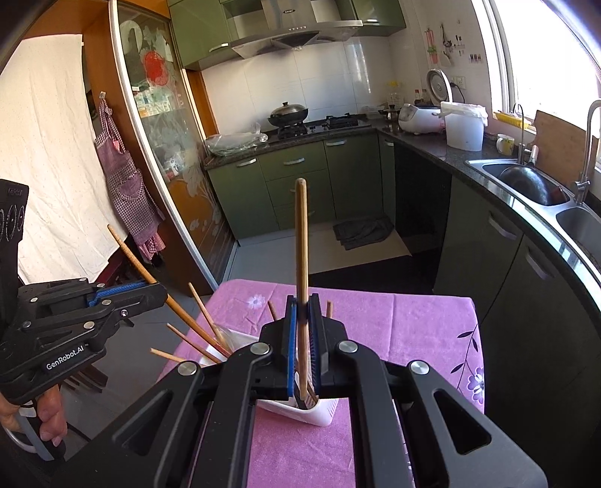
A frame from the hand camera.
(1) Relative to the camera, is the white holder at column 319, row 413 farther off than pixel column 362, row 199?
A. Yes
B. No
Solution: B
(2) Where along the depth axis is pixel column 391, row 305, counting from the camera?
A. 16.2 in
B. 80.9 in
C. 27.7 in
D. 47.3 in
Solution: A
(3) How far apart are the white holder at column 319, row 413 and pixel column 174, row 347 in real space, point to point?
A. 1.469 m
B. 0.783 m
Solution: A
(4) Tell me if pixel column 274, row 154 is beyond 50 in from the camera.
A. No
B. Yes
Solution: B
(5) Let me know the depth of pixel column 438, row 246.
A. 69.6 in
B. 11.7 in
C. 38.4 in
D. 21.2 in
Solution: C
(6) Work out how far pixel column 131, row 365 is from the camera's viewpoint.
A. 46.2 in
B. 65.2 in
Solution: A
